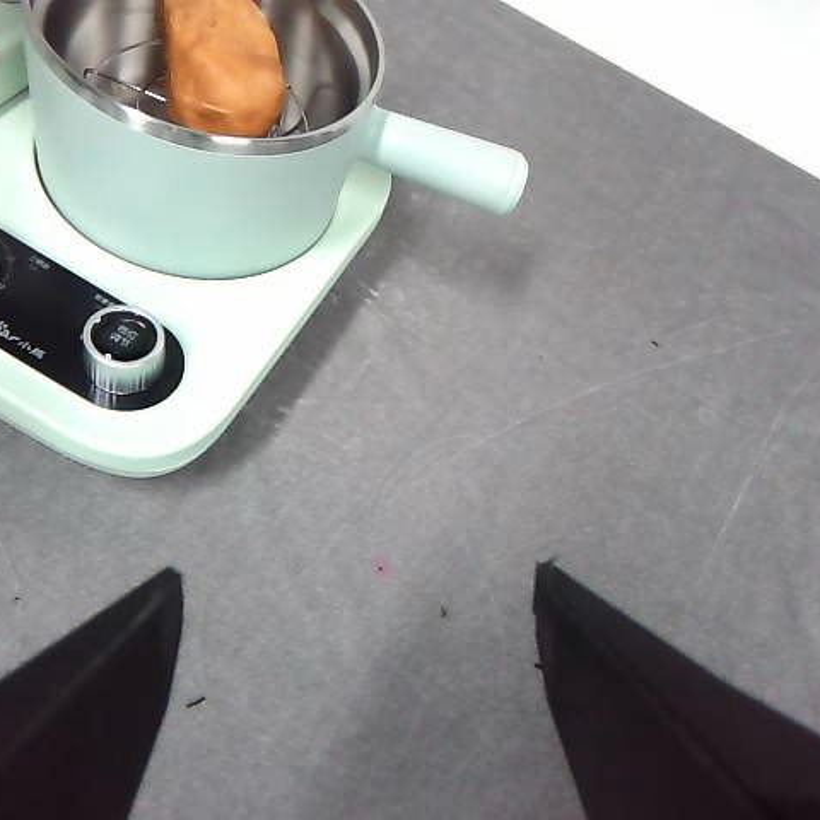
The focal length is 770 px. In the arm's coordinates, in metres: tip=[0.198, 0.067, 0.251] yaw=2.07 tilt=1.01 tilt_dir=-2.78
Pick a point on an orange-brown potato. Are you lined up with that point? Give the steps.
Orange-brown potato: at (228, 84)
Where the gripper would land if it went straight down: (226, 817)
Offset right in the picture ≈ -0.042 m
Offset up in the picture ≈ 0.262 m
Picture right, in the arm's axes = (cos(yaw), sin(yaw)) = (cos(2.07), sin(2.07)) = (-0.479, 0.878)
Picture up, in the arm's axes = (-sin(yaw), cos(yaw)) = (-0.878, -0.479)
Move = offset right × picture right + offset up × picture up = -0.042 × (-0.479, 0.878) + 0.262 × (-0.878, -0.479) = (-0.210, -0.162) m
New position = tip + move = (0.198, 0.067) + (-0.210, -0.162) = (-0.012, -0.095) m
Length of the move = √((-0.210)² + (-0.162)²) = 0.265 m
Lined up (within 0.02 m)? 0.265 ≥ 0.02, so no
